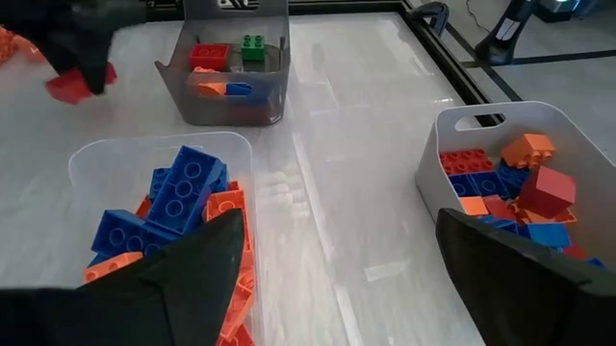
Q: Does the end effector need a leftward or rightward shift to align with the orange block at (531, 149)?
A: Right
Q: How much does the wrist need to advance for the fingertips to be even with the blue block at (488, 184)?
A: 202 mm
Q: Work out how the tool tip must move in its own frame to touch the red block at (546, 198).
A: Right: 199 mm; down: 61 mm; forward: 153 mm
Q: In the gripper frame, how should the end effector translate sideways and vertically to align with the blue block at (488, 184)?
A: Right: 175 mm; down: 67 mm
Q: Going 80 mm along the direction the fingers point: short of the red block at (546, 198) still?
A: Yep
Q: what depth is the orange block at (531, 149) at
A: 306 mm
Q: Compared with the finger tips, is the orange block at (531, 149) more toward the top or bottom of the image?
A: Top
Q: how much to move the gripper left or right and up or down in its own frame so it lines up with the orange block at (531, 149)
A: Right: 210 mm; down: 29 mm
